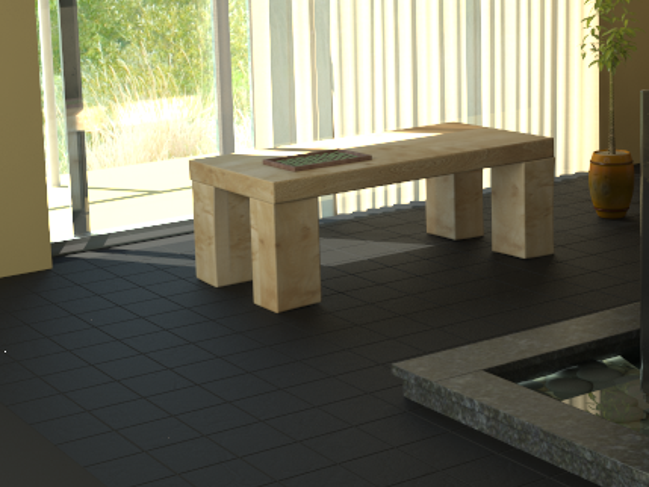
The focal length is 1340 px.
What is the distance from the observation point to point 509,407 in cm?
305

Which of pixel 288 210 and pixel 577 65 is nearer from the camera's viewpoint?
pixel 288 210

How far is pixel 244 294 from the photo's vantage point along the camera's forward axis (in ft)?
14.0

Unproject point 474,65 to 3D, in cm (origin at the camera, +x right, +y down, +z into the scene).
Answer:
(61, -73, 551)

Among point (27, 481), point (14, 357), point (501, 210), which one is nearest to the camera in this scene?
point (27, 481)

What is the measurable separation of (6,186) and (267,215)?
102 centimetres

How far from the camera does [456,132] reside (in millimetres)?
4735

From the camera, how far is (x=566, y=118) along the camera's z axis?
5.85m

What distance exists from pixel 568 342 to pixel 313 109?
74.5 inches

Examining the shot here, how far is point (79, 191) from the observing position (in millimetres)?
4825

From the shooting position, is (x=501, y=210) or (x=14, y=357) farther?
(x=501, y=210)

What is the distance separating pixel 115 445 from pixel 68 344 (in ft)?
2.59

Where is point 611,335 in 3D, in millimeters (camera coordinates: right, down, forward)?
(727, 228, 3534)

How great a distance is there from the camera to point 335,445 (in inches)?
121

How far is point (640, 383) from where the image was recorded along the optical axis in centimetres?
322

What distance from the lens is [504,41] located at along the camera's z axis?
5.57 meters

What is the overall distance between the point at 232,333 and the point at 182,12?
5.11ft

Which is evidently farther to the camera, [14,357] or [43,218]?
[43,218]

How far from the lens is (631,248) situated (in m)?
4.71

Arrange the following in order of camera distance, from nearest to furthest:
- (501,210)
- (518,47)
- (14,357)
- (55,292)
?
(14,357)
(55,292)
(501,210)
(518,47)

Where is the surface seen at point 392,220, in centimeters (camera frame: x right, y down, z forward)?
(26, -9, 522)

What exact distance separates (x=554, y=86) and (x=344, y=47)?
3.65 feet

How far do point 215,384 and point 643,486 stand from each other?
45.4 inches
